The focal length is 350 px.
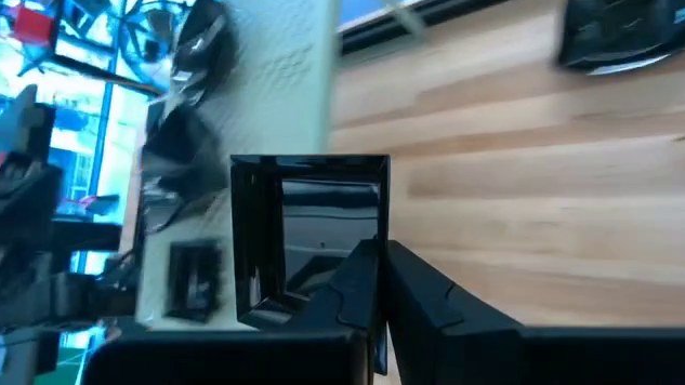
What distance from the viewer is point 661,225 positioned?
23.1 centimetres

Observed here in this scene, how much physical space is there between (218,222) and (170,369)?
27.2 centimetres

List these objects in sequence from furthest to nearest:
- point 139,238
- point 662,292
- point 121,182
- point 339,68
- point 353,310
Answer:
point 121,182 > point 139,238 > point 339,68 > point 662,292 > point 353,310

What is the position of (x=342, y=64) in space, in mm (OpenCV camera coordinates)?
(1, -162, 442)

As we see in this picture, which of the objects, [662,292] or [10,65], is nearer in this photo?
[662,292]

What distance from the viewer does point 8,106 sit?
0.992 metres

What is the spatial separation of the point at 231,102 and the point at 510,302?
0.290 m

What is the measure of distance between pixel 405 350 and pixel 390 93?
1.142 feet

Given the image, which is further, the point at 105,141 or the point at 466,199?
the point at 105,141

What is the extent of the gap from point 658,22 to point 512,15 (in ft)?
0.364

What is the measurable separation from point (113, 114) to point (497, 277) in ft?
11.333

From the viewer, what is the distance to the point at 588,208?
259mm

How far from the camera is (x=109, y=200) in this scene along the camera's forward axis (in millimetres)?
3036

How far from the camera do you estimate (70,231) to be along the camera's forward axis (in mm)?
955

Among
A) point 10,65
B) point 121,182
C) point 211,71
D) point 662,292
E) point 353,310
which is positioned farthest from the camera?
point 121,182

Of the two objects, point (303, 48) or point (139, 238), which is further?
point (139, 238)

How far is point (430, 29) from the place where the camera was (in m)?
0.369

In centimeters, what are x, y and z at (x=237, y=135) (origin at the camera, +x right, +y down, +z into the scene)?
(-8.7, -4.7, 29.3)

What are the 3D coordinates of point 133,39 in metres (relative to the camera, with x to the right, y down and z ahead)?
(-1.288, -0.946, 2.176)

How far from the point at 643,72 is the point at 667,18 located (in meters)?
0.035

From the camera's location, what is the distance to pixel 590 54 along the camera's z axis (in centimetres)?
26.0

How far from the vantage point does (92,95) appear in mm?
2970

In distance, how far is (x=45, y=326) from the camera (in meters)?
0.554
